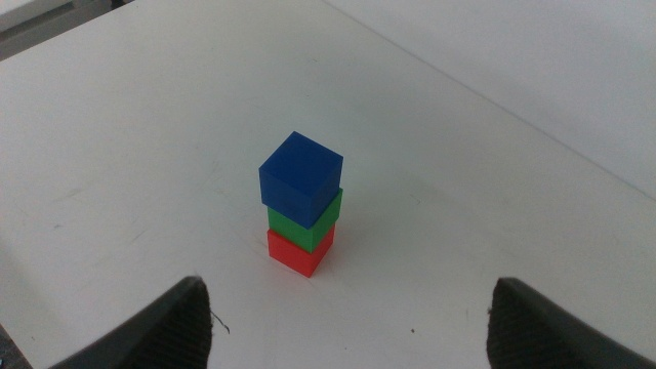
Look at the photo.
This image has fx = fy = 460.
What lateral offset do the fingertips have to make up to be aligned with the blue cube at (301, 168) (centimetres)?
left 3 centimetres

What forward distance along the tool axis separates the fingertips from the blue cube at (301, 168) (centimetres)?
~25 centimetres

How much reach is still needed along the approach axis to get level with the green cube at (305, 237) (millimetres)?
~275 millimetres

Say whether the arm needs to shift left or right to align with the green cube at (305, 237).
left

